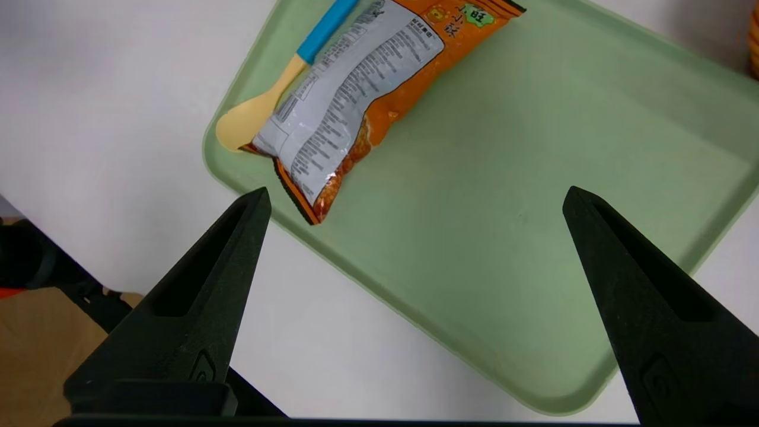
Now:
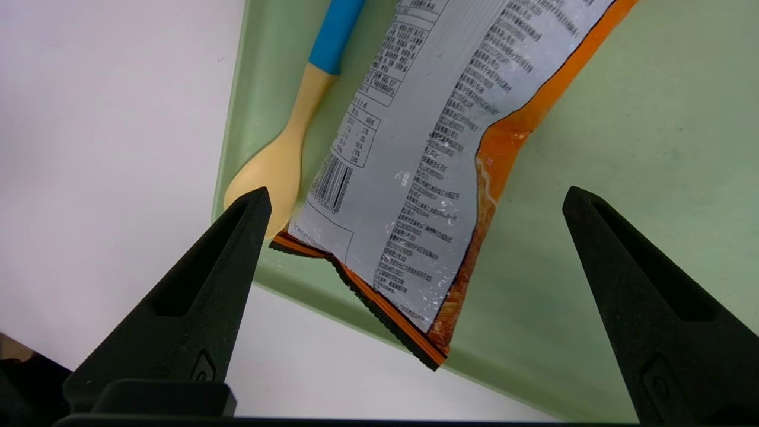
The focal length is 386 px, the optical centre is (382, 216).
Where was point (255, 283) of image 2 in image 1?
[217, 186]
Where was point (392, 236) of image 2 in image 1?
[308, 141]
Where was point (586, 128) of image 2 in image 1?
[437, 126]
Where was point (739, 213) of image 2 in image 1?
[505, 191]
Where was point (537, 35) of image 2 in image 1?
[401, 56]
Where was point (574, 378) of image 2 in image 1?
[404, 285]
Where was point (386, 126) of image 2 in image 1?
[321, 81]
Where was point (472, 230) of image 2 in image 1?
[351, 146]
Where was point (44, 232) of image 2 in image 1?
[73, 124]
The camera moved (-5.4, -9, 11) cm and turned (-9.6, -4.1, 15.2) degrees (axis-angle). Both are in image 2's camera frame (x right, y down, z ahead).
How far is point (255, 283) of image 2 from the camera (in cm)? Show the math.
In image 1: (217, 186)
Lens distortion: small
Corrected for the turn = (217, 186) rotated by (9.6, 4.1, -15.2) degrees = (235, 163)
Parallax in y = 163 - 283 = -120 px
Pixels from centre = 163 - 216 = -53 px
Depth = (focal length · move down - pixels from centre · move ahead) / parallax = (386 · (-9) - (-53) · 11) / (-120) = (-3474 - (-583)) / (-120) = -2891 / (-120) = 24.1 cm
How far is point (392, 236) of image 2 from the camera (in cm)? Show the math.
In image 1: (308, 141)
Lens distortion: small
Corrected for the turn = (308, 141) rotated by (9.6, 4.1, -15.2) degrees = (307, 93)
Parallax in y = 93 - 236 = -143 px
Pixels from centre = 93 - 216 = -123 px
Depth = (focal length · move down - pixels from centre · move ahead) / parallax = (386 · (-9) - (-123) · 11) / (-143) = (-3474 - (-1353)) / (-143) = -2121 / (-143) = 14.8 cm
